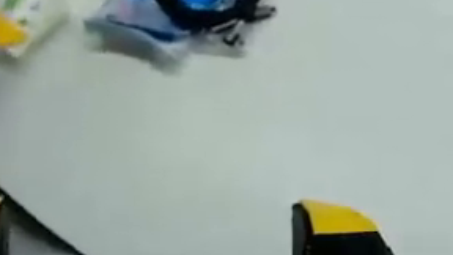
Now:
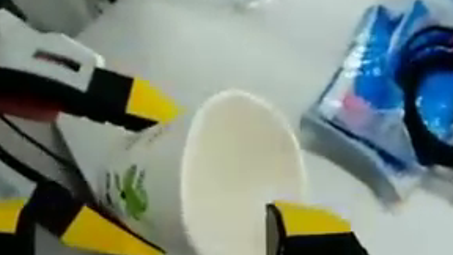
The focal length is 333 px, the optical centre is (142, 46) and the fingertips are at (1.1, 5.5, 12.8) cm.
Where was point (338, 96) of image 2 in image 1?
[114, 3]
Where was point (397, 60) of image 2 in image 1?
out of view
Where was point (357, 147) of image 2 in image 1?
[131, 32]
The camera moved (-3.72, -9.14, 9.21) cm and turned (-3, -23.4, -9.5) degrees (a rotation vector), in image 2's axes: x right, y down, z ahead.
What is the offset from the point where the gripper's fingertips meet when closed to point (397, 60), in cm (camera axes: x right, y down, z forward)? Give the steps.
In image 1: out of view, so can't triangulate
Estimated depth ≈ 20.6 cm
Right of the camera ≈ 20.1 cm
Down from the camera ≈ 1.1 cm
From the fingertips = (right, down, depth) - fingertips = (20.1, 1.1, 20.6) - (1.1, 5.5, 12.8) = (19.0, -4.4, 7.8) cm
Would the fingertips close on that exact spot? no
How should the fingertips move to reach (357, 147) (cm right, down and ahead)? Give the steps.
In image 1: (131, 32)
Lens distortion: too large to triangulate
Estimated depth ≈ 18.7 cm
Right of the camera ≈ 14.8 cm
Down from the camera ≈ 6.9 cm
From the fingertips = (right, down, depth) - fingertips = (14.8, 6.9, 18.7) - (1.1, 5.5, 12.8) = (13.7, 1.4, 5.9) cm
Would the fingertips close on that exact spot? no
